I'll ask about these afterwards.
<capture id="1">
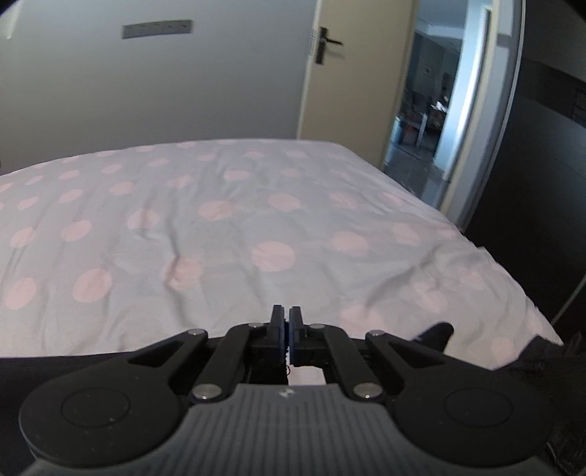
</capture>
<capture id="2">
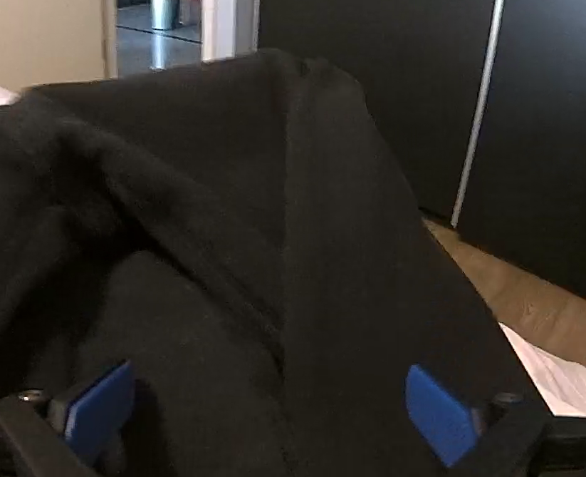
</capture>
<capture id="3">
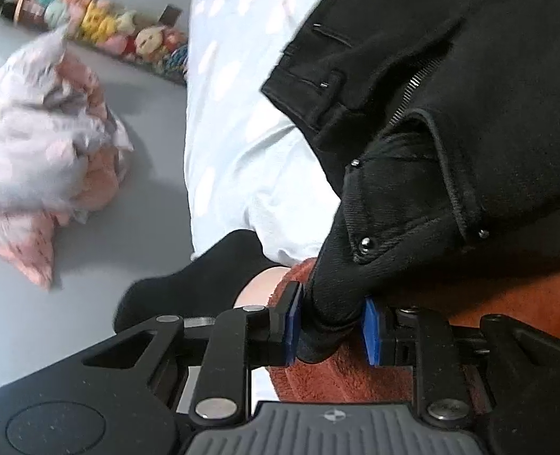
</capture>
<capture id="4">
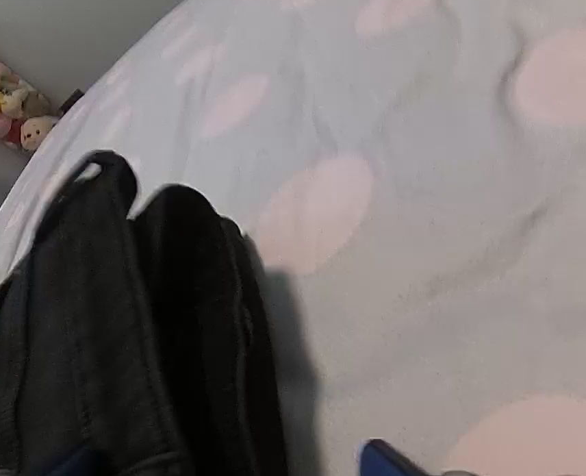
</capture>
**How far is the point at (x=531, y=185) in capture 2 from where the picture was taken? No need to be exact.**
51in

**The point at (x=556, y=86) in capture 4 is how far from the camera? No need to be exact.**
8in

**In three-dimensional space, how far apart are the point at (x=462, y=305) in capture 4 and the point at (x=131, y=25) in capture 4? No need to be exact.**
76in

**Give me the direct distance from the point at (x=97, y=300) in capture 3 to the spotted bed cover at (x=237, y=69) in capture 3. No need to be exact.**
37in

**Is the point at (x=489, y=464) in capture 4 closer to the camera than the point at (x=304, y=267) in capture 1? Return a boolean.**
True

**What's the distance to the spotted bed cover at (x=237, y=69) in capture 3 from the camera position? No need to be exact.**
21in

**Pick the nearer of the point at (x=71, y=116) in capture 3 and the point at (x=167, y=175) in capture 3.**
The point at (x=71, y=116) in capture 3

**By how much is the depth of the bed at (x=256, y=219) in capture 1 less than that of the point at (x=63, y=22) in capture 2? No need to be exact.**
57in

